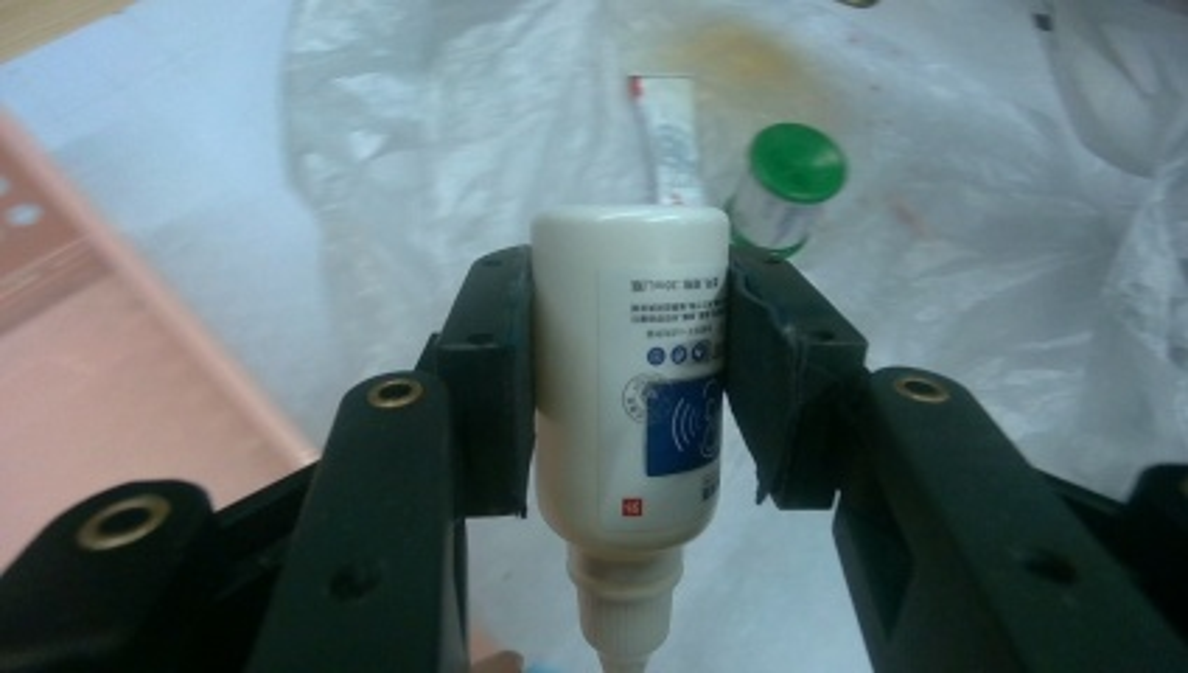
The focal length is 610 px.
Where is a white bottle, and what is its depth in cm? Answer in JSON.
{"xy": [631, 371], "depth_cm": 9.3}
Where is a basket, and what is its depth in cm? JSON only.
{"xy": [127, 379], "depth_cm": 22.8}
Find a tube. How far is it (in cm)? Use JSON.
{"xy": [671, 133], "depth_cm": 29.2}
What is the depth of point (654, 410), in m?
0.09
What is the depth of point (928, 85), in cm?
33.3
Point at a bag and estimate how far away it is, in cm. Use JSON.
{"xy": [982, 211], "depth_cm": 29.7}
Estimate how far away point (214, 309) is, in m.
0.24
